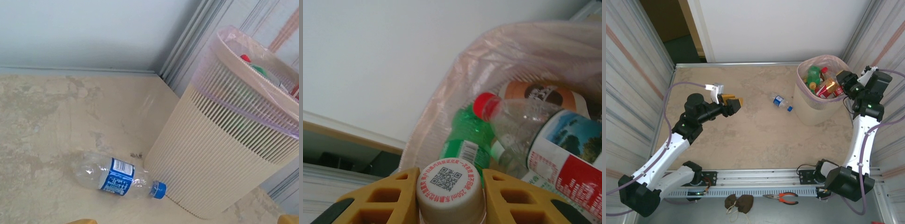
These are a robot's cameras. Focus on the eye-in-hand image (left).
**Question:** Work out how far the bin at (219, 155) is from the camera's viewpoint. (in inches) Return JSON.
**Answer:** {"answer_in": 16.9}

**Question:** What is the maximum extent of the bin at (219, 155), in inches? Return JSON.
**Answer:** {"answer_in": 14.5}

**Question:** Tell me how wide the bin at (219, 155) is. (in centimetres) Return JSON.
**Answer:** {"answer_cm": 20.5}

